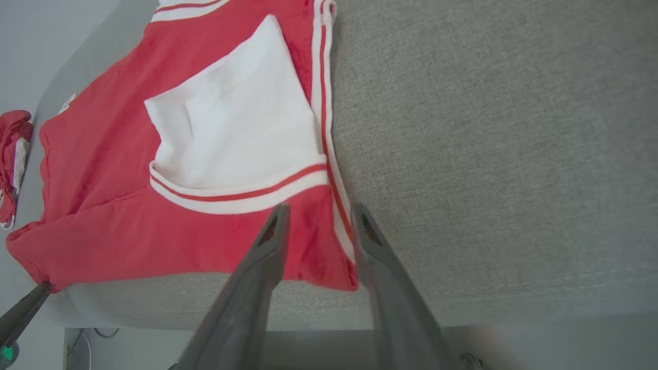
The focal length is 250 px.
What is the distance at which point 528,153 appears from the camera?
108 mm

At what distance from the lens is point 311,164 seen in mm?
144

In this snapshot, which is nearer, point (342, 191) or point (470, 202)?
point (470, 202)

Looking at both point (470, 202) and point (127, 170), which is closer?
point (470, 202)

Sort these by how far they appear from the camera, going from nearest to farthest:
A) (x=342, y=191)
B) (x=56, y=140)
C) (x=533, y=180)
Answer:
1. (x=533, y=180)
2. (x=342, y=191)
3. (x=56, y=140)

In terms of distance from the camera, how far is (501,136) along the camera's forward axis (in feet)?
0.371

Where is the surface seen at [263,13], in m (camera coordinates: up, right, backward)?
(0.118, -0.044, -0.171)

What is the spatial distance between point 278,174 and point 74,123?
0.308 m

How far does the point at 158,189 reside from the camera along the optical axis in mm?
182

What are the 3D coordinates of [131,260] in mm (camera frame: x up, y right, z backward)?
(-69, -177, -224)

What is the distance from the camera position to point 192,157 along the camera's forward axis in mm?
184

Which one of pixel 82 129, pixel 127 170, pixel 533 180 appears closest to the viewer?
pixel 533 180

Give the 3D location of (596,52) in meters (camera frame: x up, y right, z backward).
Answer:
(0.056, 0.113, -0.099)

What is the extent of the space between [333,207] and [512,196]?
86mm

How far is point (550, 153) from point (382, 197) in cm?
7.6

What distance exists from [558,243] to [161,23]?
1.061 ft

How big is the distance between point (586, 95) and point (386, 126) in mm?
85

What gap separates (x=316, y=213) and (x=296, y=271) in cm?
4.0

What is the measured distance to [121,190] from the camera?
229mm

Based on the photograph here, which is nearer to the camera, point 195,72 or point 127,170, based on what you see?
point 195,72

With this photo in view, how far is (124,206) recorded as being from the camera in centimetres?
22.3

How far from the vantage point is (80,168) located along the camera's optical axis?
10.16 inches

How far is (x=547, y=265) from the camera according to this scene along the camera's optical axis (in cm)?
11.6
